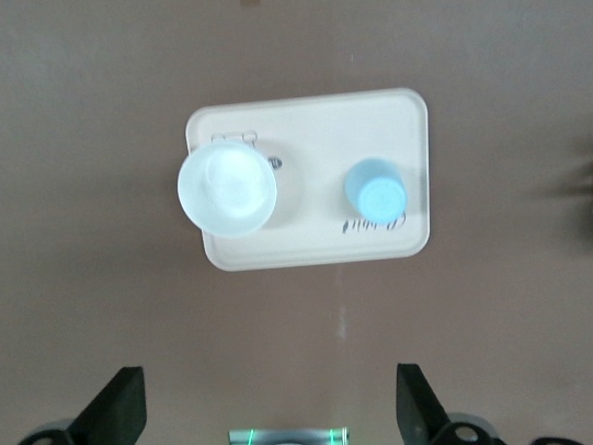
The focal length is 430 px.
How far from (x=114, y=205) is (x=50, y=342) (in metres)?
0.245

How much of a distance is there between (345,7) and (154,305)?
474mm

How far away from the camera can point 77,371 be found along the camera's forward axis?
65.1 centimetres

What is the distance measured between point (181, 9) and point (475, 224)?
1.522 ft

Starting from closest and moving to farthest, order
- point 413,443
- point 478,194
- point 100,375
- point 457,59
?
point 413,443 → point 457,59 → point 478,194 → point 100,375

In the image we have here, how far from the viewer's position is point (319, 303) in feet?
2.002

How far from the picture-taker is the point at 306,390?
653 millimetres

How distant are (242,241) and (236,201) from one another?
63mm

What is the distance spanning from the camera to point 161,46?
512 millimetres

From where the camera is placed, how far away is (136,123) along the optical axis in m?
0.541

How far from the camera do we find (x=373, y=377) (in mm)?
644

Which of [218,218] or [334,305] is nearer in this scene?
[218,218]

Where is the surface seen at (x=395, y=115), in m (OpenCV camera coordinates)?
(0.124, -0.135, 0.530)

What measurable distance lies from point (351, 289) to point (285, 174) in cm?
18.8

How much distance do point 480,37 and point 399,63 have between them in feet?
0.330

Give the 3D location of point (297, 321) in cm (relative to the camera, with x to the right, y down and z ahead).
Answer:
(0.2, 14.3, 62.0)

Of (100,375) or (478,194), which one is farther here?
(100,375)

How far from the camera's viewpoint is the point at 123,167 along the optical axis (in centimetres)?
55.8

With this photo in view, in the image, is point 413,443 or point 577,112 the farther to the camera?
point 577,112

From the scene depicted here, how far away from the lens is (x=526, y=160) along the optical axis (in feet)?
1.789

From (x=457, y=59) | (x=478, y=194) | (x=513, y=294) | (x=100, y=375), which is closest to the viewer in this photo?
(x=457, y=59)

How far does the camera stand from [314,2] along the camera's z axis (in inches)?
19.45

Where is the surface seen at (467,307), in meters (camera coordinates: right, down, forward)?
(0.245, 0.121, 0.608)
